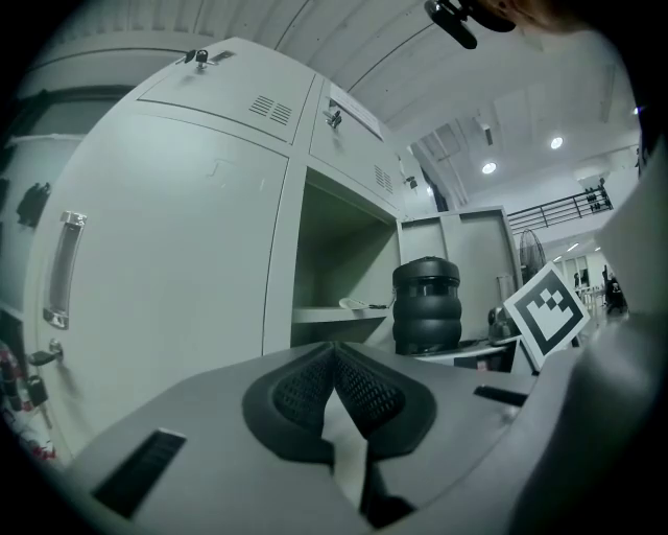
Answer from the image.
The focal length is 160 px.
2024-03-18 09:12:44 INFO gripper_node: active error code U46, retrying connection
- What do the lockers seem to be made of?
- They look like painted sheet metal.
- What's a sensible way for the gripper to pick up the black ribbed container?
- Grip around its sides, keeping it upright
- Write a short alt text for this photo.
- A fisheye view past a gripper toward pale metal lockers, one of them standing open.
- What's the depth to the point @ [339, 310]? Use metres.
- Around 0.271 meters.
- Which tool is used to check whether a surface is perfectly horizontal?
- A spirit level
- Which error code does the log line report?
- The log line reports error code U46.
